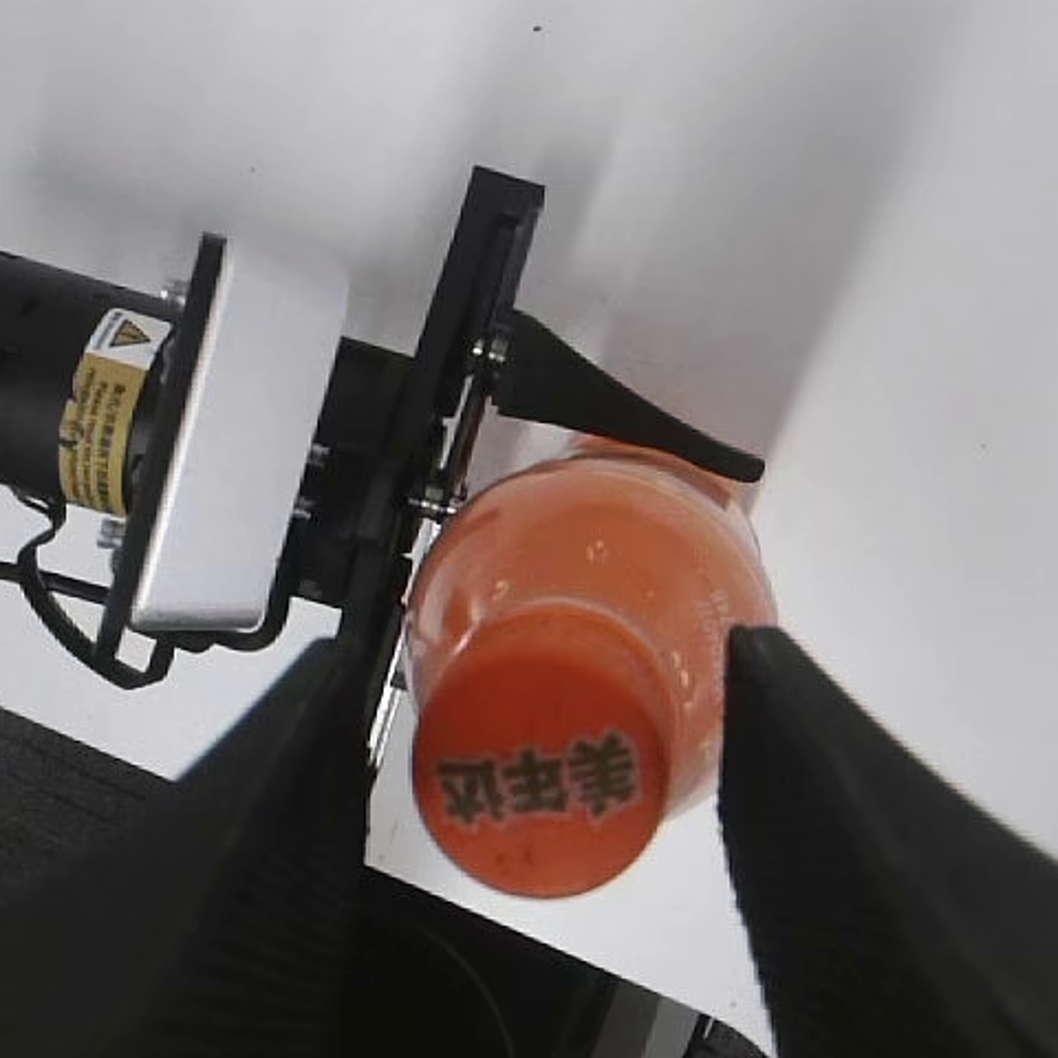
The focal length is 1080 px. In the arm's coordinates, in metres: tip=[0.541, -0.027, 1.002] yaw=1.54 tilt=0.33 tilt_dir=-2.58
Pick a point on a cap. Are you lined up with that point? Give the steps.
Cap: pixel (541, 776)
Spot straight below the gripper: (545, 715)
Error right in the image ≈ 0.000 m
Error up in the image ≈ -0.005 m
Image right, in the arm's axes = (cos(yaw), sin(yaw)) = (cos(1.54), sin(1.54)) = (0.031, 1.000)
Image up, in the arm's axes = (-sin(yaw), cos(yaw)) = (-1.000, 0.031)
Move = error right × image right + error up × image up = 0.000 × (0.031, 1.000) + (-0.005) × (-1.000, 0.031) = (0.005, 0.000) m
Goal = tip + move = (0.541, -0.027) + (0.005, 0.000) = (0.546, -0.027) m
Length of the move = √(0.005² + 0.000²) = 0.005 m
Lined up (within 0.02 m)? 0.005 < 0.02, so yes
